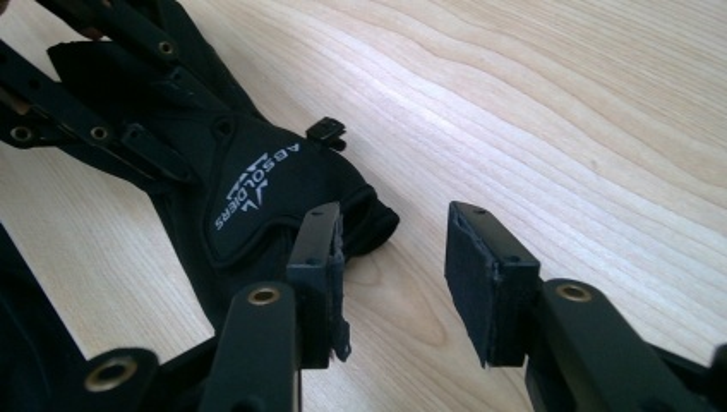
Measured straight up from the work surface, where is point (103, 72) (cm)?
5.1cm

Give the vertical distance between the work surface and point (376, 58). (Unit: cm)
0.0cm

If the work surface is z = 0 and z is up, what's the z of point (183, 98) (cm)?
4.2cm

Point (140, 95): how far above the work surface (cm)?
4.3cm

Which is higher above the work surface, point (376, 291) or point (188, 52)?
point (188, 52)

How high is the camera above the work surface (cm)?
16.2cm

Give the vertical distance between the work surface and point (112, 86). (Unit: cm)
4.7cm

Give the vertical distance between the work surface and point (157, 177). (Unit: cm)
3.2cm

